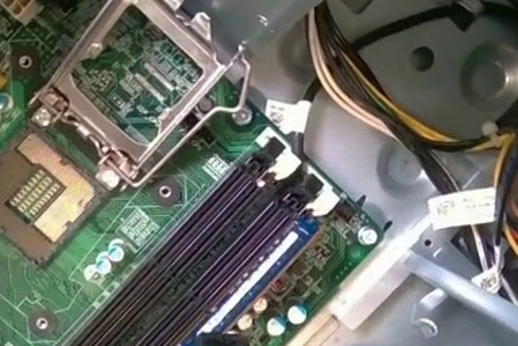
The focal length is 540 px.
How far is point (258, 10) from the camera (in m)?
0.140
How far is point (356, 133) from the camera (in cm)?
22.6
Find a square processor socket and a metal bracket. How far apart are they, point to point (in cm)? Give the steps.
Square processor socket: pixel (30, 193), depth ≈ 21.4 cm
Metal bracket: pixel (132, 158), depth ≈ 21.0 cm
Offset in the image plane ≈ 4.4 cm
Depth offset = 21.4 - 21.0 = 0.4 cm
Straight-line distance = √(offset in the image plane² + depth offset²) = √(4.4² + 0.4²) = 4.4 cm
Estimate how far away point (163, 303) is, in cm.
22.0
